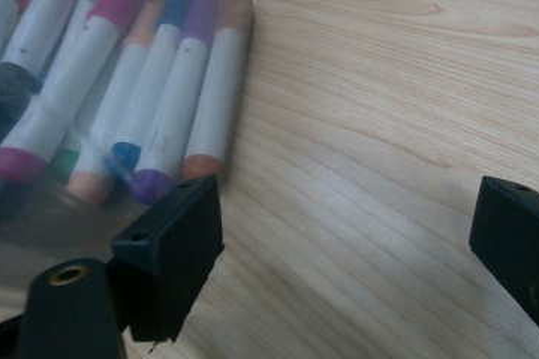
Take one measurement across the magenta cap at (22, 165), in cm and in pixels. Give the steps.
Actual size: about 1.2 cm
Edges: (22, 150), (22, 181)
Size in the image = 181 - 150 = 31 px
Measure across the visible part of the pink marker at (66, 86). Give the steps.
Actual size: about 1.9 cm
Edges: (49, 76), (82, 97)
Size in the image = sqrt((82 - 49)^2 + (97 - 76)^2) = 39 px
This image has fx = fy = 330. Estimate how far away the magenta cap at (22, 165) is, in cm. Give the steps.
Distance from the camera = focal length * actual size / size in the image = 330 * 1.2 / 31 = 12.8 cm
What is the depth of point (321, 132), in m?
0.147
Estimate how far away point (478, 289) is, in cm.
10.3
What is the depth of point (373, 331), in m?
0.101
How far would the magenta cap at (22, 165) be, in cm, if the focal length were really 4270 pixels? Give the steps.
Distance from the camera = focal length * actual size / size in the image = 4270 * 1.2 / 31 = 165.3 cm
